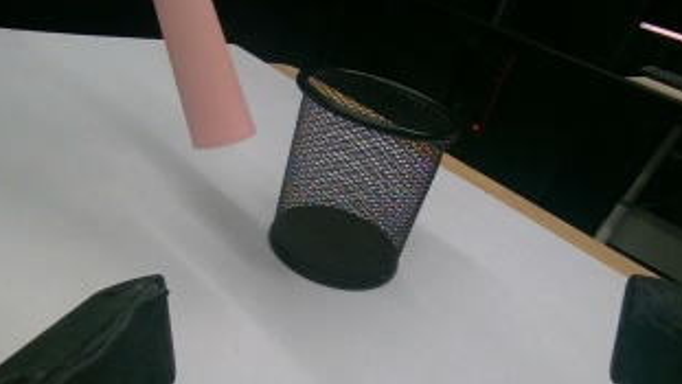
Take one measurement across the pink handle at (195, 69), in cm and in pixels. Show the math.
True span ≈ 2.7 cm
Edge pixels: (173, 76), (230, 60)
Span in pixels = sqrt((230 - 173)^2 + (76 - 60)^2) = 59 px
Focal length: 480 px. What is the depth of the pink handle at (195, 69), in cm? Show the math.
Distance from the camera = focal length * true span / span in pixels = 480 * 2.7 / 59 = 22.0 cm
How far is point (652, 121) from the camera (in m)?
1.42
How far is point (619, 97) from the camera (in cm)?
100.1
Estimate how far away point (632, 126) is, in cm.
146.6
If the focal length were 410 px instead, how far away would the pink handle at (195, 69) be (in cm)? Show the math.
Distance from the camera = focal length * true span / span in pixels = 410 * 2.7 / 59 = 18.8 cm
